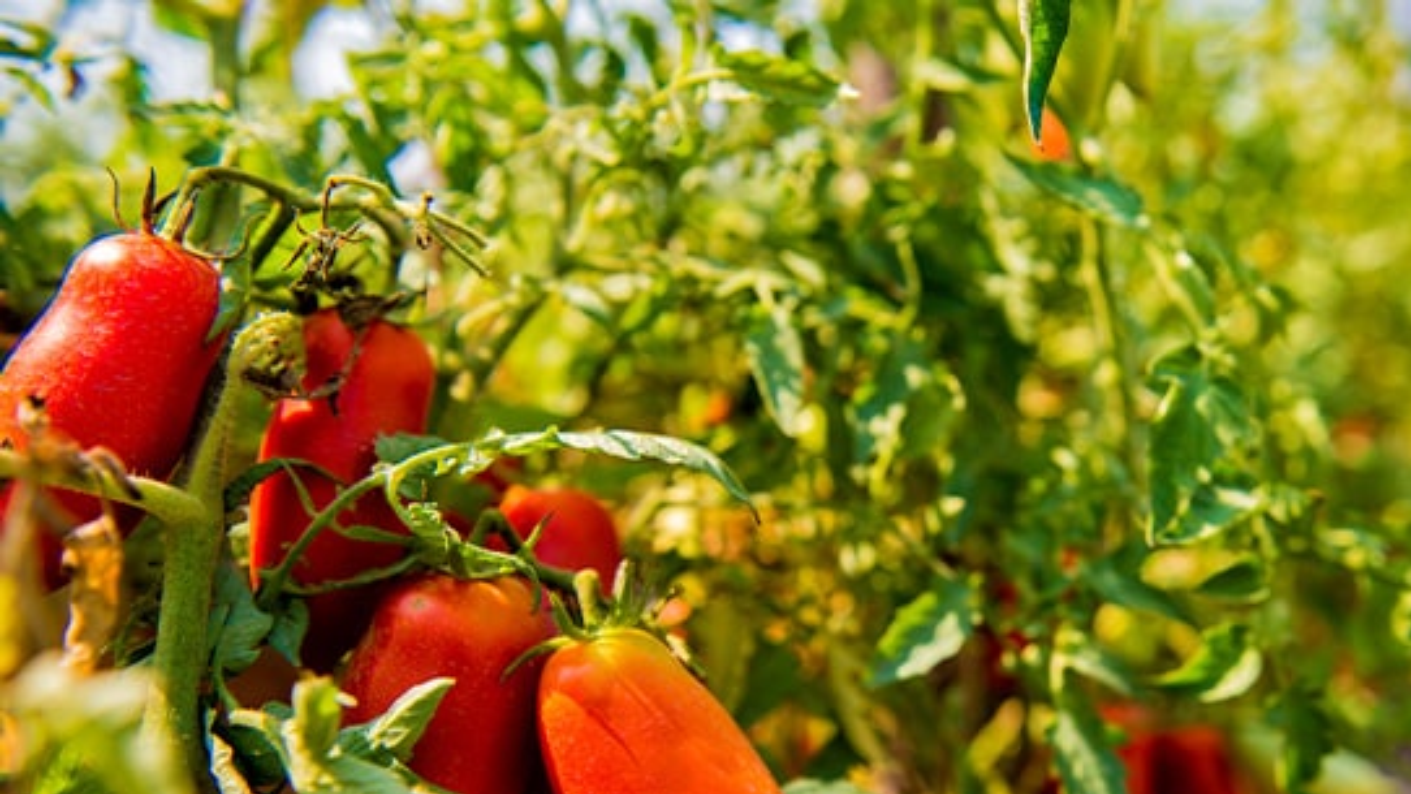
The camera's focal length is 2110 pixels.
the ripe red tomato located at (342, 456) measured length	8.6 centimetres.
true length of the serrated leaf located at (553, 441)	7.7 centimetres.
